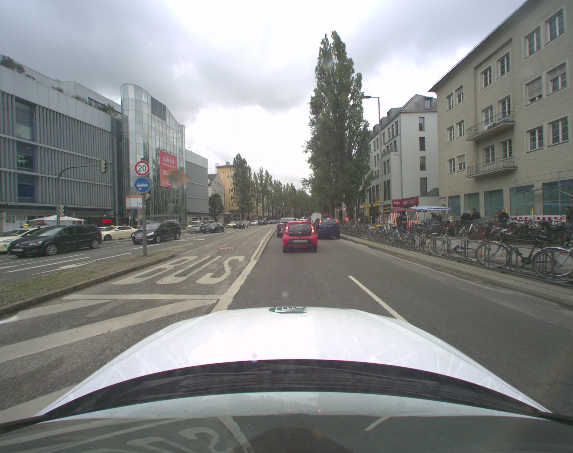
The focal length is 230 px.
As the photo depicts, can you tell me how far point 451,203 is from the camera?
28.6 metres

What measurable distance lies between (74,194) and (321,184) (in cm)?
3794

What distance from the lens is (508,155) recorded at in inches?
798

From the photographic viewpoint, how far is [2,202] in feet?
89.2

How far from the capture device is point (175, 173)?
1868 inches

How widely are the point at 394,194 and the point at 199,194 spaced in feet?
166

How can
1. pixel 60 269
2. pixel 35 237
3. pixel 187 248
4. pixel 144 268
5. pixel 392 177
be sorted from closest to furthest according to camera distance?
1. pixel 144 268
2. pixel 60 269
3. pixel 187 248
4. pixel 35 237
5. pixel 392 177

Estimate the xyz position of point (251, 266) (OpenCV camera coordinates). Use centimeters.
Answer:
(-115, 128, 758)

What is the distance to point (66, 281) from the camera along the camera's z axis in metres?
5.47

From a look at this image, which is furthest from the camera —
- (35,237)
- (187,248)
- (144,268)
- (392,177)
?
(392,177)

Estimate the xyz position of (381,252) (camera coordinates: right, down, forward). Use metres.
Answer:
(4.09, 1.12, 9.99)

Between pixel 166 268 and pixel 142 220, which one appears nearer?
pixel 166 268

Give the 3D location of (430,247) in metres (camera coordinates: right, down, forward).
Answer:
(5.31, 0.75, 8.59)

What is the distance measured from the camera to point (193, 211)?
6248 cm

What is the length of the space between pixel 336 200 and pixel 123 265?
112 feet

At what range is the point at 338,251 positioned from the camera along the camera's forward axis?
10.9m

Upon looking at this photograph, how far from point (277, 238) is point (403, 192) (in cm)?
3026

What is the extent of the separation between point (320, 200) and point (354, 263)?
5218 centimetres

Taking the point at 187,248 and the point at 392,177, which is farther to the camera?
the point at 392,177

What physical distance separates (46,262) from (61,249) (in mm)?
3313

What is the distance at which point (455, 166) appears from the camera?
27.9m

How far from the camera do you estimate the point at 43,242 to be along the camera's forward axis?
12119mm

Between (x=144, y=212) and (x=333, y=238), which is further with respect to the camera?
(x=144, y=212)
